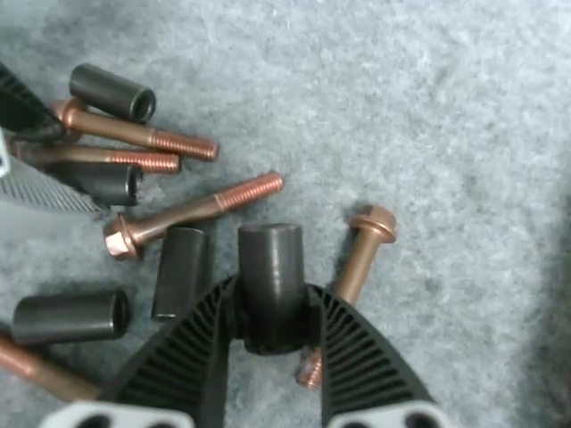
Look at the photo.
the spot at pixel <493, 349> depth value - 0.152 meters
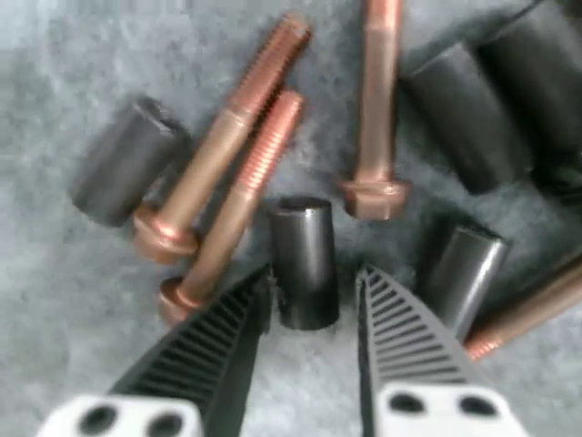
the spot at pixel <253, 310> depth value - 0.114 meters
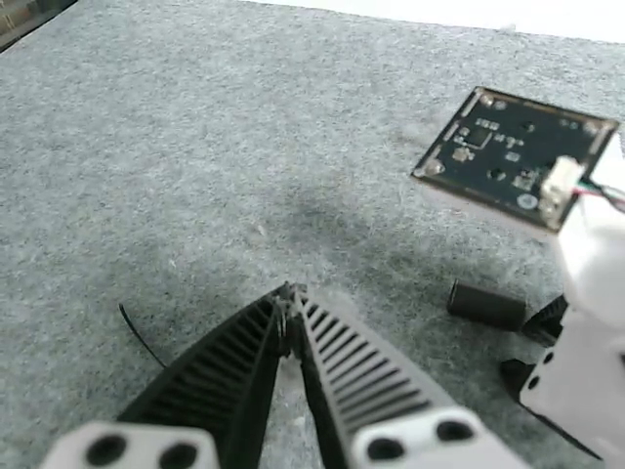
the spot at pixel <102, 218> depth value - 0.283 meters
